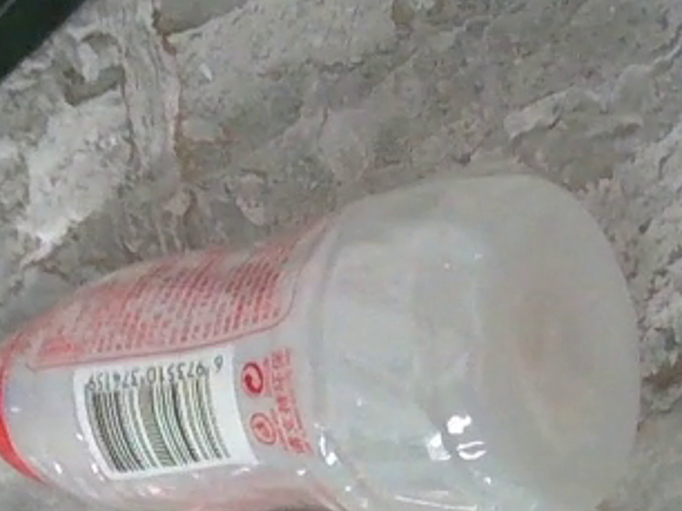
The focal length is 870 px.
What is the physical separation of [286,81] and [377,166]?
0.032 meters

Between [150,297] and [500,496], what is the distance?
3.10 inches

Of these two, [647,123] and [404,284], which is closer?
[404,284]

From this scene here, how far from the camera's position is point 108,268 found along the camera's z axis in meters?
0.243

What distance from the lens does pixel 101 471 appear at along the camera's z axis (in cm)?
16.8

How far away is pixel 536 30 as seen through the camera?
167 mm

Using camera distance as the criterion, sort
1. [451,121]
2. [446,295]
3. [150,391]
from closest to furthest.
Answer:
[446,295] < [150,391] < [451,121]

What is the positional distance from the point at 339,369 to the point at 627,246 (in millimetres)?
69

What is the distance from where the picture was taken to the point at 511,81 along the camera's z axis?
17.1 centimetres

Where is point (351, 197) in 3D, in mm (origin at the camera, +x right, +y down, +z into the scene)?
(2, -13, 195)

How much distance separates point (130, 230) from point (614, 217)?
0.433 ft

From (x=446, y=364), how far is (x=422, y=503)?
0.023 m

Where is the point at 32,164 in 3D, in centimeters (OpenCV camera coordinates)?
(-9.1, -2.7, 25.9)

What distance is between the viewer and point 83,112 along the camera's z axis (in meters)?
0.244

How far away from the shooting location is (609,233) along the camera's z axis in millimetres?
162

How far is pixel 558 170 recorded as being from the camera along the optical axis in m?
0.167

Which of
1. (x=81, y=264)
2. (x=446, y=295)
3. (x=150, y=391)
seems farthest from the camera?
(x=81, y=264)

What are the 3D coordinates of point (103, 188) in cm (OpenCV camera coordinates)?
(-6.5, -1.8, 24.2)

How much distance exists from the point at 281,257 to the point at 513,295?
0.042 m

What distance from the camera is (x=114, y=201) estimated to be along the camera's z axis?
0.787ft

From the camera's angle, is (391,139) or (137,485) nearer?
(137,485)

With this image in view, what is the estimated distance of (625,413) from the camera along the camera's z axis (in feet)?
0.437

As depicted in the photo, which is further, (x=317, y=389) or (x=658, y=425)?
(x=658, y=425)
